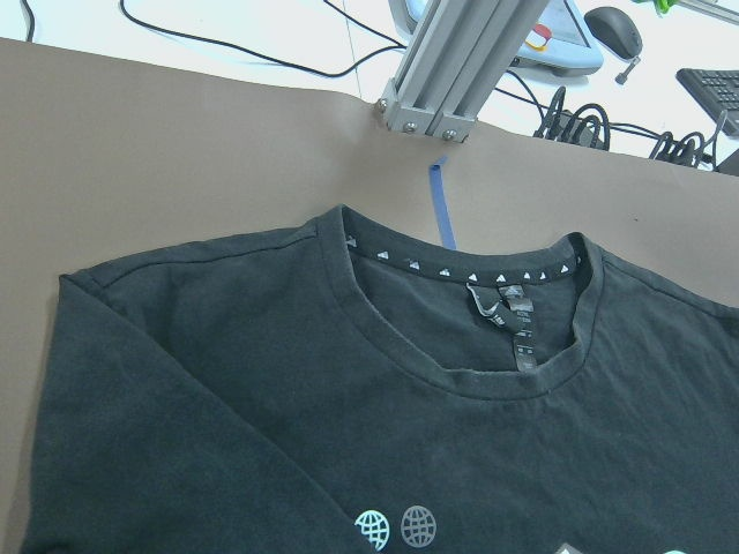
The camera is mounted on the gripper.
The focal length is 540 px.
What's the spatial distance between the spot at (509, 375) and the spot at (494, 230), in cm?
11.6 centimeters

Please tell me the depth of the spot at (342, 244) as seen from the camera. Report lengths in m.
0.304 meters

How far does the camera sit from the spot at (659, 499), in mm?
301 millimeters

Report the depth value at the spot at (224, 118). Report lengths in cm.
34.7 centimeters

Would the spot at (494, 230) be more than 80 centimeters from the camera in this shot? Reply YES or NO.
NO

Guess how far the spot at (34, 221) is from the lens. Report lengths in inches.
10.5 inches

